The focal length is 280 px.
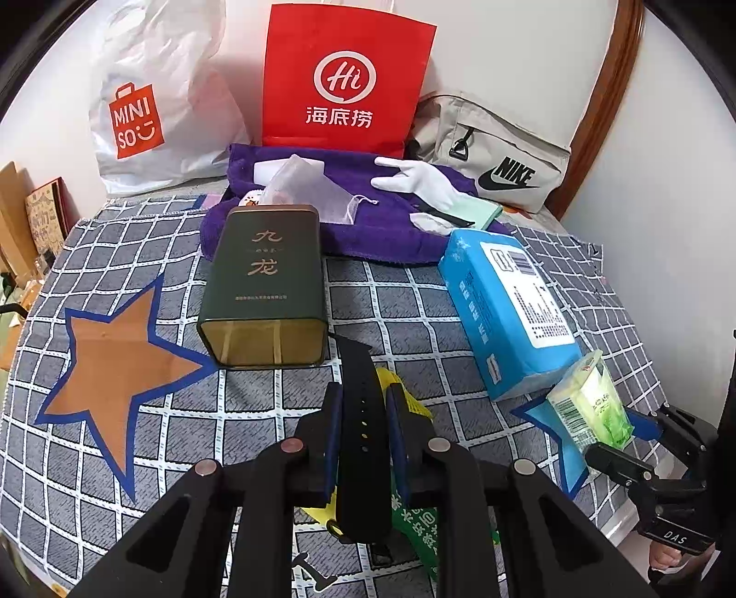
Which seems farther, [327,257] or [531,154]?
[531,154]

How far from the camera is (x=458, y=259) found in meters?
0.251

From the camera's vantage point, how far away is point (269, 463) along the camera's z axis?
70 mm

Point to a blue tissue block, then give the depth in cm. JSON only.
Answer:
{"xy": [501, 313], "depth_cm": 20.0}

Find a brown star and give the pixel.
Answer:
(119, 359)

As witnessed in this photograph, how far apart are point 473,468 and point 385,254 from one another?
0.227 m

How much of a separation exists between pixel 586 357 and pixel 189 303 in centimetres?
31.1

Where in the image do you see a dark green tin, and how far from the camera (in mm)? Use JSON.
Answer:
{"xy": [265, 284], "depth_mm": 163}

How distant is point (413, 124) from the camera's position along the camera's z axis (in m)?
0.397

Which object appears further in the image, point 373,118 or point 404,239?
point 373,118

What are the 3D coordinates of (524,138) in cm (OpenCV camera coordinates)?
(29.5, -33.2, 37.7)

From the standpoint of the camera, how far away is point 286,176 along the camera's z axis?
0.918 feet

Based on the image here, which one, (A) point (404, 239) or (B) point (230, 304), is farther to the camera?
(A) point (404, 239)

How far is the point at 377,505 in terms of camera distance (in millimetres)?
82

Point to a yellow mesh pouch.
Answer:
(418,405)

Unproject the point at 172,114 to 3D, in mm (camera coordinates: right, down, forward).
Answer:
(-227, -243, 208)

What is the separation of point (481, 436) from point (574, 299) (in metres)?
0.278

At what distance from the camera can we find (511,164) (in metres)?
0.396

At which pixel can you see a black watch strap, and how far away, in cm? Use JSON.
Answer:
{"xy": [356, 363], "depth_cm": 14.3}

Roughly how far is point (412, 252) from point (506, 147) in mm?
323

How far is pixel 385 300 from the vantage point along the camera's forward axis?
0.845ft

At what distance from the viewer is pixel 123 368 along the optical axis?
6.45 inches
